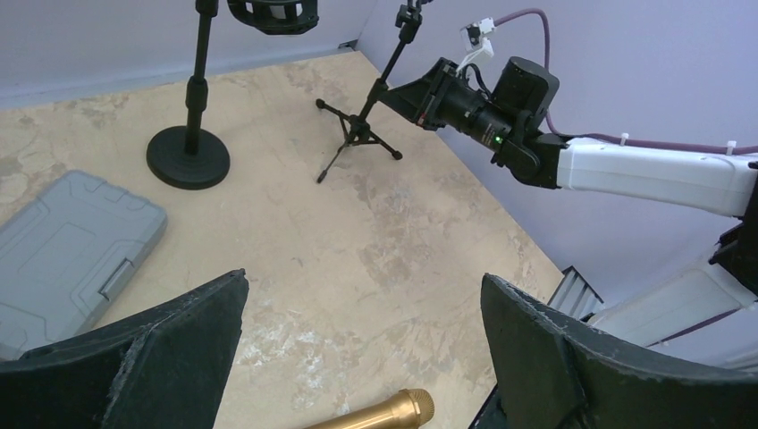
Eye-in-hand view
Operator: Suppose you drive the end effector forward by 20 cm. Would you still come up short of the grey case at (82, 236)? Return a boolean.
Robot: false
Operator: With 4 cm more along my pointing direction, would I still be short of the gold microphone? Return a boolean.
Robot: true
Operator: Is the gripper to the left of the grey case in the image? Return a boolean.
Robot: false
Operator: quick check: the gold microphone left or right of the tool tip
Robot: right
